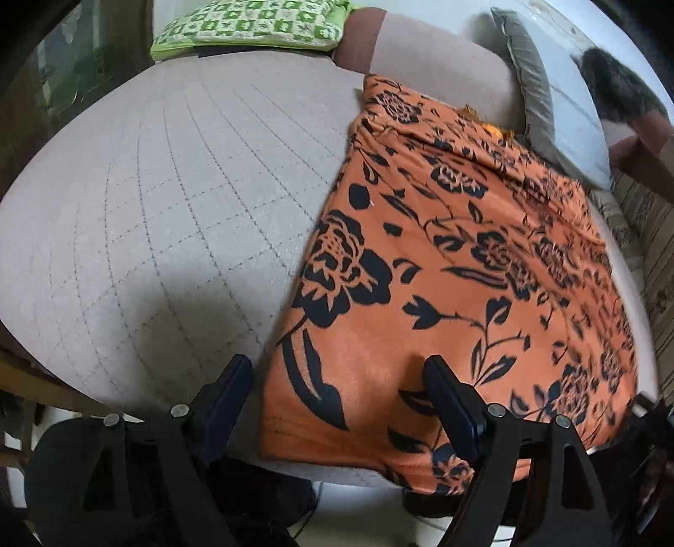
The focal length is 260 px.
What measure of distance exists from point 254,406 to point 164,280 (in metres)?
0.086

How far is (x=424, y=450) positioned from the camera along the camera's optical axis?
0.091m

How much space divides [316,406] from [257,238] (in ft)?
0.343

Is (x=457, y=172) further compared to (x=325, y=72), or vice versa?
(x=325, y=72)

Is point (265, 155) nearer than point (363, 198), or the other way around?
point (363, 198)

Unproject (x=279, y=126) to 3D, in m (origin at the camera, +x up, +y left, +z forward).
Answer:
(0.173, 0.059, 0.236)

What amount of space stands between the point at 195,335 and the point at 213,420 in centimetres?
6.1

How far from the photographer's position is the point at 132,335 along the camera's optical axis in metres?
0.105

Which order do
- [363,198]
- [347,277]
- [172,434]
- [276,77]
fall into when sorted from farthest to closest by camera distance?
[276,77], [363,198], [347,277], [172,434]

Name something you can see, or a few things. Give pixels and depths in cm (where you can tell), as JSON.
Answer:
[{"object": "bare quilted mattress", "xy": [168, 189], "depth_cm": 16.1}, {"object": "grey pillow", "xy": [530, 92]}, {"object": "orange floral garment", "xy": [442, 274], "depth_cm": 14.2}]

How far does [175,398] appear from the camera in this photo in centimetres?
9.7

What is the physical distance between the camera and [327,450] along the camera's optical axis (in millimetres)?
90

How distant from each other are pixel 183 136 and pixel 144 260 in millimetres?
164

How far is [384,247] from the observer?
145mm

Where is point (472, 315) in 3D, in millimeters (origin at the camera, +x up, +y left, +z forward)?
(-15, -75, 128)

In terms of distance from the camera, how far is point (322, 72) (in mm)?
412

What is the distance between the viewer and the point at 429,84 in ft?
1.620

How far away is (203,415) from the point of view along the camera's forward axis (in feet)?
0.218
